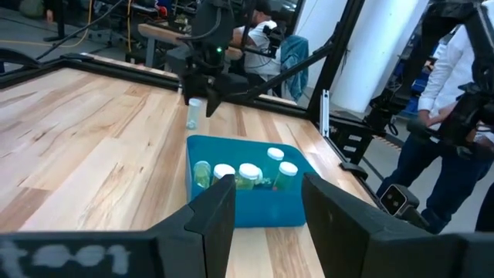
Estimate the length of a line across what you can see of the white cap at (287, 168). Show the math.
Actual size ≈ 2.7 cm
Edges: (279, 166), (297, 172)
Size in the image = sqrt((297 - 279)^2 + (172 - 166)^2) = 19 px
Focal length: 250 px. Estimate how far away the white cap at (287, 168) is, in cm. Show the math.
Distance = focal length * actual size / size in the image = 250 * 2.7 / 19 = 35.5 cm
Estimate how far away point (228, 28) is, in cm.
39.5
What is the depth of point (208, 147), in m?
0.391
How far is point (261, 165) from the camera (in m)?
0.429
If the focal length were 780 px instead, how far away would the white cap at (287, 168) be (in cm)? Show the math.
Distance = focal length * actual size / size in the image = 780 * 2.7 / 19 = 110.8 cm
